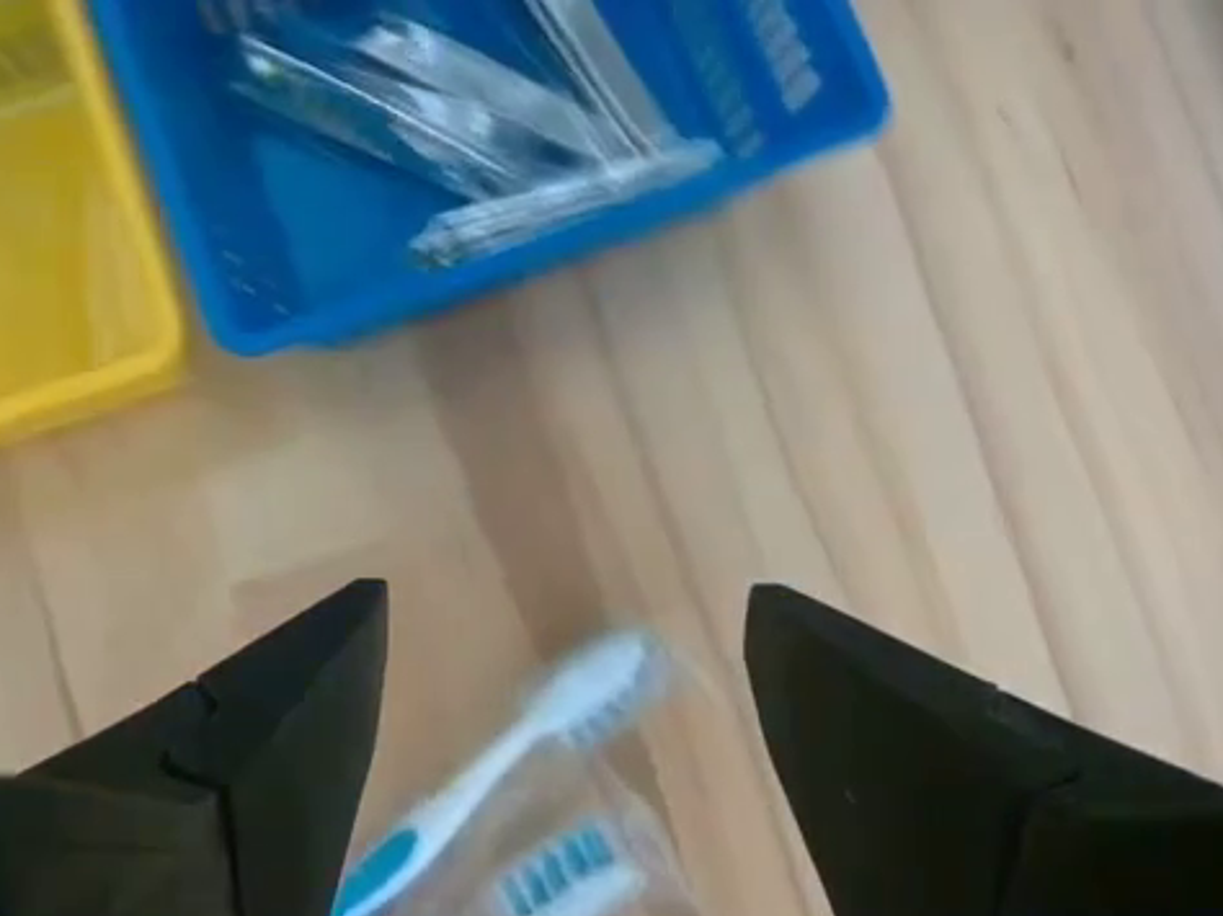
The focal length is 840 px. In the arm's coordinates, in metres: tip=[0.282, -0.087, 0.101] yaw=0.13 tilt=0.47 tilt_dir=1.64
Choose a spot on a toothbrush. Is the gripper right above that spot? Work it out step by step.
Toothbrush: at (599, 687)
Going straight down, the gripper lands at: (527, 591)
Gap right in the image ~ 0.018 m
Gap up in the image ~ -0.025 m
Image right, in the arm's axes = (cos(yaw), sin(yaw)) = (cos(0.13), sin(0.13)) = (0.992, 0.130)
Image up, in the arm's axes = (-sin(yaw), cos(yaw)) = (-0.130, 0.992)
Move = gap right * image right + gap up * image up = 0.018 * (0.992, 0.130) + (-0.025) * (-0.130, 0.992) = (0.021, -0.022) m
Target = tip + move = (0.282, -0.087) + (0.021, -0.022) = (0.303, -0.109) m
Distance to move = sqrt(0.021**2 + (-0.022)**2) = 0.030 m
Lined up (within 0.02 m)? 0.030 >= 0.02, so no
